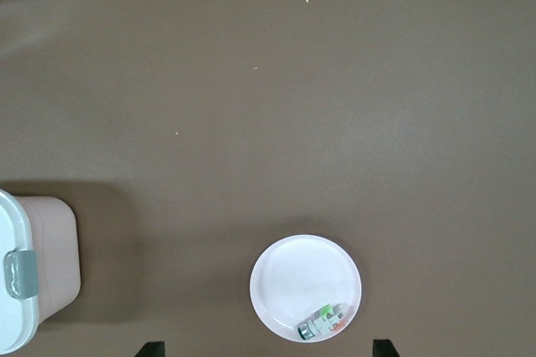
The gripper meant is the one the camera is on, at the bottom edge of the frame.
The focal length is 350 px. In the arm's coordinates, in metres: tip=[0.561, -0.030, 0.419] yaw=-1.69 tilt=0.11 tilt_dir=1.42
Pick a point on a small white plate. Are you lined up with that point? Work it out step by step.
Small white plate: at (303, 272)
Spot straight below the gripper: (311, 226)
Error right in the picture: about -0.014 m
Error up in the picture: about -0.079 m
Picture right, in the arm's axes = (cos(yaw), sin(yaw)) = (cos(-1.69), sin(-1.69)) = (-0.119, -0.993)
Picture up, in the arm's axes = (-sin(yaw), cos(yaw)) = (0.993, -0.119)
Move = error right * picture right + error up * picture up = -0.014 * (-0.119, -0.993) + (-0.079) * (0.993, -0.119) = (-0.077, 0.023) m
Goal = tip + move = (0.561, -0.030) + (-0.077, 0.023) = (0.484, -0.007) m
Distance to move = sqrt((-0.077)^2 + 0.023^2) = 0.080 m
Lined up (within 0.02 m)? 0.080 >= 0.02, so no
